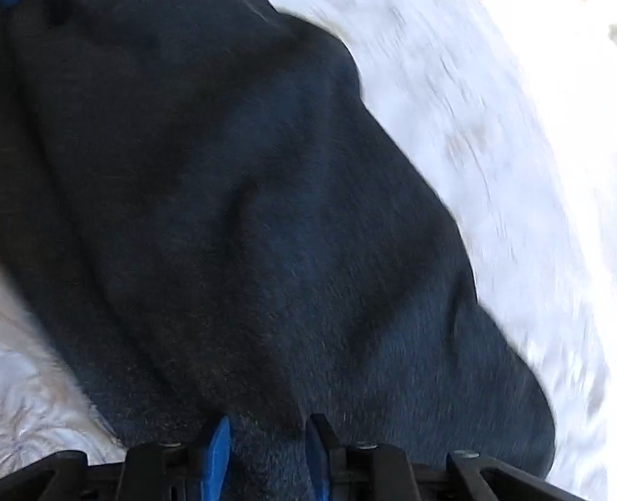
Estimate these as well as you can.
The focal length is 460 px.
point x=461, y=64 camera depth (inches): 17
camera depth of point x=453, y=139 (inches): 14
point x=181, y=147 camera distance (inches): 7
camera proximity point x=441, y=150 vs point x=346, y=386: point x=346, y=386
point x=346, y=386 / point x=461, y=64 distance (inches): 15
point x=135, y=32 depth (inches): 7
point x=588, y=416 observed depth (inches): 11
